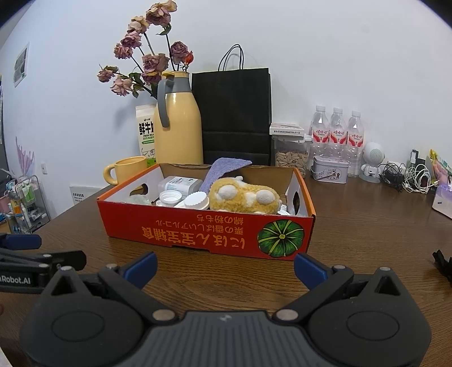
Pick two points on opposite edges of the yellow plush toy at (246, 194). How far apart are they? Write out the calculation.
Actual size ≈ 10.1 cm
Opposite edges: (207, 192), (279, 197)
Size in pixels = sqrt((279 - 207)^2 + (197 - 192)^2) = 72 px
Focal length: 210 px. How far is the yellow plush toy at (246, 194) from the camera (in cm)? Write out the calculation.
Distance from the camera = focal length * actual size / size in pixels = 210 * 10.1 / 72 = 29.5 cm
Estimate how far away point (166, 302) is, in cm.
21.1
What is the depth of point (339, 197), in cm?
46.8
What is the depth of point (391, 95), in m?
0.493
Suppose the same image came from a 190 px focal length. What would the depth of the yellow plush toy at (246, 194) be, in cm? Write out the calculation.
Distance from the camera = focal length * actual size / size in pixels = 190 * 10.1 / 72 = 26.7 cm
